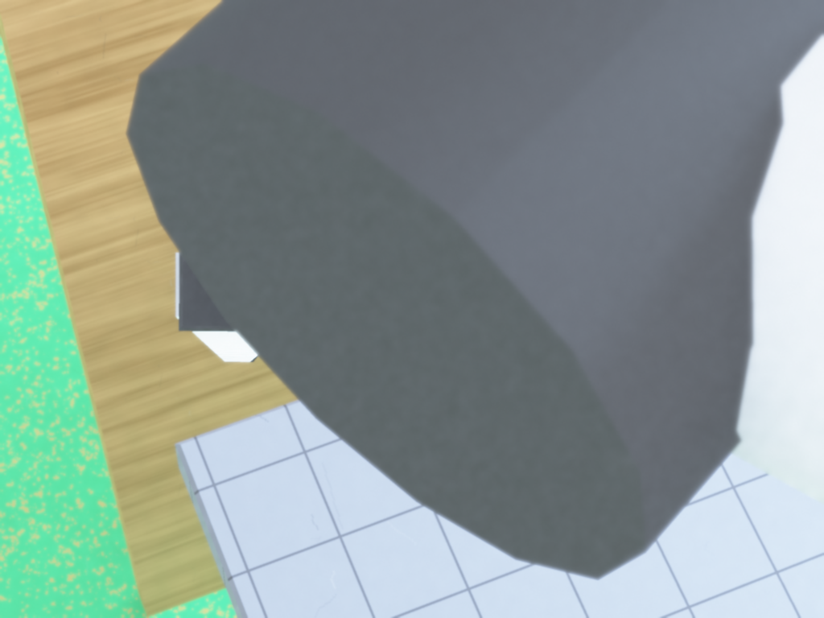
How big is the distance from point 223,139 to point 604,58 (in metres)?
0.051

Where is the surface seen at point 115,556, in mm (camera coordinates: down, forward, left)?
(191, 1595, 229)

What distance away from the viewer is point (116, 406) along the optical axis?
4.029ft

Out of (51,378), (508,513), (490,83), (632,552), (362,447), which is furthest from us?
(51,378)

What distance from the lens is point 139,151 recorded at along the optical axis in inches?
11.24

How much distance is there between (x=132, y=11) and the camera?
0.891m

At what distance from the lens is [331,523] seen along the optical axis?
85.7cm

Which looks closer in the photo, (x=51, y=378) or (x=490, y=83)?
(x=490, y=83)

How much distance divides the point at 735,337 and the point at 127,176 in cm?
78.0

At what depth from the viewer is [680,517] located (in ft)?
2.837

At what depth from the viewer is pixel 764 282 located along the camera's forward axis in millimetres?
249

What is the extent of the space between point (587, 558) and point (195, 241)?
7.2 cm

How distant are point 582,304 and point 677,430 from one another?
0.075 feet

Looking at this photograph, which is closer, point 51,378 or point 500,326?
point 500,326

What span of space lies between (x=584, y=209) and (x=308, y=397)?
8.6 cm

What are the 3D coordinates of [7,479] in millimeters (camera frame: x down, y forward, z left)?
(134, 1619, 317)

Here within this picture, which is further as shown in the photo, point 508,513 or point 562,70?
point 508,513

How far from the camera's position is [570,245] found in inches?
9.25

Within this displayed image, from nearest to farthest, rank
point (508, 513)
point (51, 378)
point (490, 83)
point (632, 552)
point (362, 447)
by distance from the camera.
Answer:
point (490, 83) < point (632, 552) < point (508, 513) < point (362, 447) < point (51, 378)

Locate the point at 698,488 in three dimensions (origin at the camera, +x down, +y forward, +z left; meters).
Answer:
(0.023, 0.264, -0.037)

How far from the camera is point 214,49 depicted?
0.823ft

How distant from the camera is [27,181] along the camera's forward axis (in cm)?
173.9

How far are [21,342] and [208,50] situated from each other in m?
1.451
